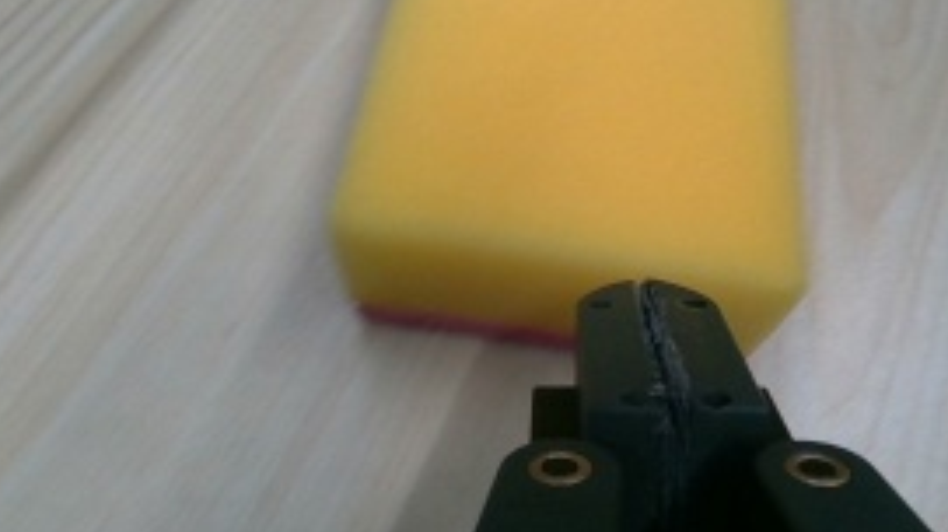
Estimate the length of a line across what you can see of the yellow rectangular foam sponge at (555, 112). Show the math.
True size ≈ 6.9 cm
Endpoints: (362, 112), (792, 112)
Size in the image = 792 - 362 = 430 px
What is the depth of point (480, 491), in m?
0.12
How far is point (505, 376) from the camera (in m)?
0.13
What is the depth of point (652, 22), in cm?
12.7
